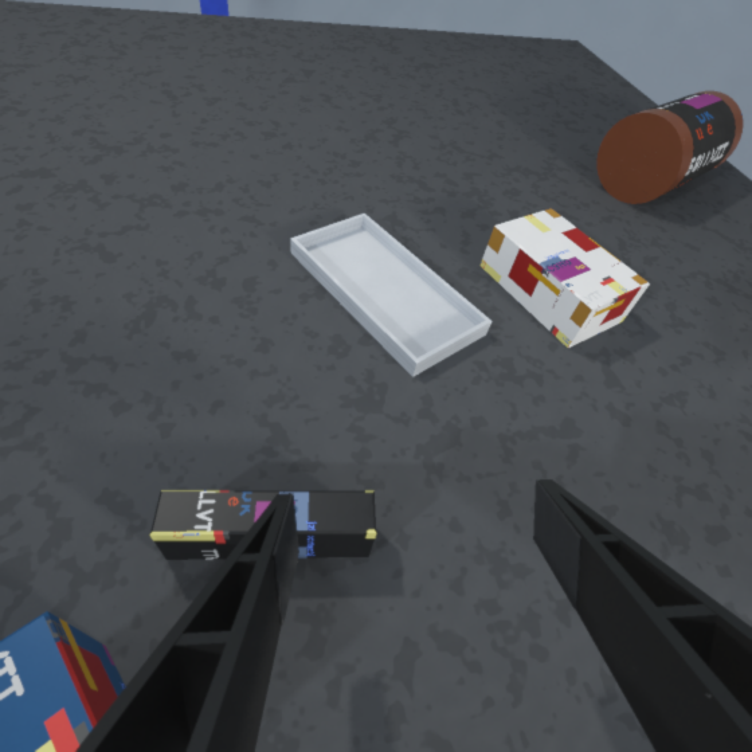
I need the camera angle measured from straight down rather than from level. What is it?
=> 39 degrees
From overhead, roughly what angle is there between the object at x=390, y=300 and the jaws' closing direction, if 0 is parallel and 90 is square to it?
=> 54 degrees
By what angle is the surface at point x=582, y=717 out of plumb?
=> 90 degrees
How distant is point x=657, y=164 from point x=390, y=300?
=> 0.225 m
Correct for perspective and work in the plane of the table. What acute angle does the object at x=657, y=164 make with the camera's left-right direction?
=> 39 degrees
